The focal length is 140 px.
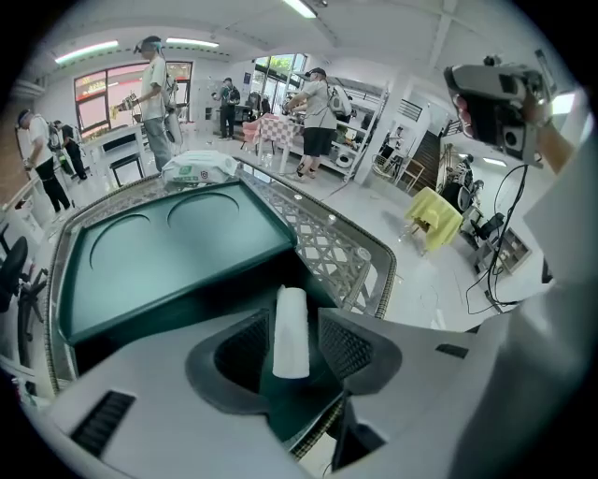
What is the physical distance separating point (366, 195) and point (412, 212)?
1.024 meters

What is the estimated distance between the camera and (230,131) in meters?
3.189

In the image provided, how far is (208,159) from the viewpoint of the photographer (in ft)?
0.968

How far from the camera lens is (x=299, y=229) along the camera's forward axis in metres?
0.281

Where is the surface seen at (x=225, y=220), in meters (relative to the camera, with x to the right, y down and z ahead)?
(-0.079, -0.024, 0.151)

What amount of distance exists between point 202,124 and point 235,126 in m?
1.204

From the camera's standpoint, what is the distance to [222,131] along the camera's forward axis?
10.071 feet

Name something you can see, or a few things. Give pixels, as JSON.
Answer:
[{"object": "box", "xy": [168, 252]}, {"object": "small white cylinder", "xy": [291, 332]}]

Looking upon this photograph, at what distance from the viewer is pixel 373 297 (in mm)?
210

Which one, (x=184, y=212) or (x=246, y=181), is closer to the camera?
(x=184, y=212)

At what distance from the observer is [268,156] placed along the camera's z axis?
2579 millimetres

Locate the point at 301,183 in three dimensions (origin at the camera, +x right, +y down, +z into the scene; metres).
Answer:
(0.098, -0.840, 1.984)

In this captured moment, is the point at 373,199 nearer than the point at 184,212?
No

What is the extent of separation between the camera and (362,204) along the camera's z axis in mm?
2022

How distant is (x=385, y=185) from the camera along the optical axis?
100.61 inches

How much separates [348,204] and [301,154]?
1661 mm

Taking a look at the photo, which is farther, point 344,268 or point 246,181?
point 344,268

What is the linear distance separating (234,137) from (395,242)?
4.504 metres
